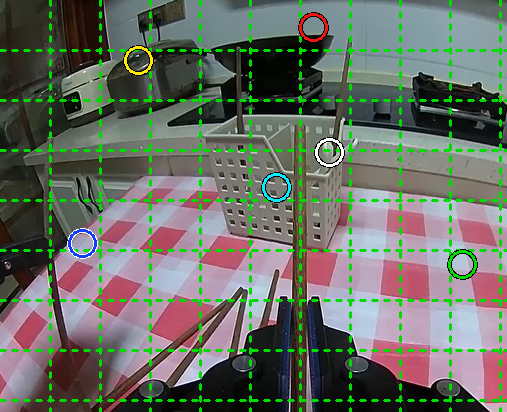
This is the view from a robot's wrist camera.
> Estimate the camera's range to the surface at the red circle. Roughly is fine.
0.84 m
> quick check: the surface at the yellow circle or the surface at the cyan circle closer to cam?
the surface at the cyan circle
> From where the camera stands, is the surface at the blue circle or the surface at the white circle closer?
the surface at the white circle
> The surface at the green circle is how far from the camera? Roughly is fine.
0.29 m
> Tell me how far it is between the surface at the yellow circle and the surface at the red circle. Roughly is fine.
0.57 m
